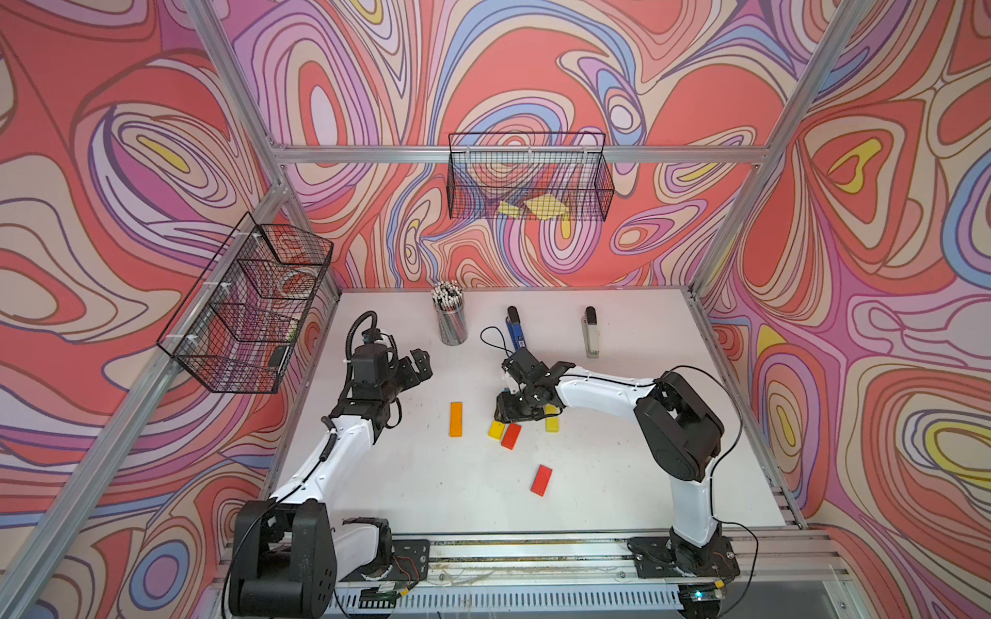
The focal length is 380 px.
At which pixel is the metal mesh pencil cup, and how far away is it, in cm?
(448, 297), 95.6 cm
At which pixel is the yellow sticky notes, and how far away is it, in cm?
(547, 207), 92.9 cm
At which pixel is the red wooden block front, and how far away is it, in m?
(539, 486), 0.838 m
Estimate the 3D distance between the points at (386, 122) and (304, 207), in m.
0.339
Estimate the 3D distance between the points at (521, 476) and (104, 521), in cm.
69.2
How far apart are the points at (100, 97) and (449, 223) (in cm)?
70.2
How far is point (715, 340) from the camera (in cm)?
116.0
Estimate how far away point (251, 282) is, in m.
0.800
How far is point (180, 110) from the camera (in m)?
0.667
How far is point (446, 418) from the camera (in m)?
0.947
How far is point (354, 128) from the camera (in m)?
0.886
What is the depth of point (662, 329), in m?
1.124
